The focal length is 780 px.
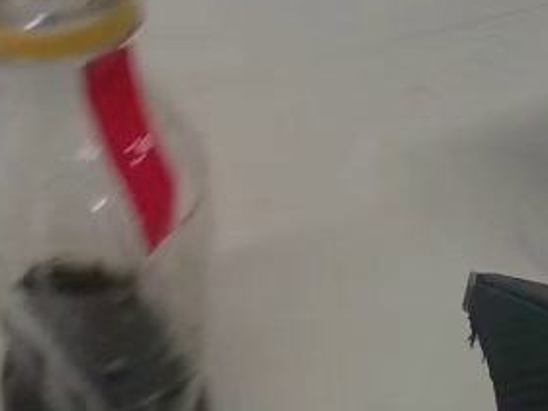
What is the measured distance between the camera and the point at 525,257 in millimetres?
284

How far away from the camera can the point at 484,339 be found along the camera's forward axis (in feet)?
0.333

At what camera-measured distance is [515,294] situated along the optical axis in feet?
0.309

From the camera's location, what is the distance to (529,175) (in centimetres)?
31.6
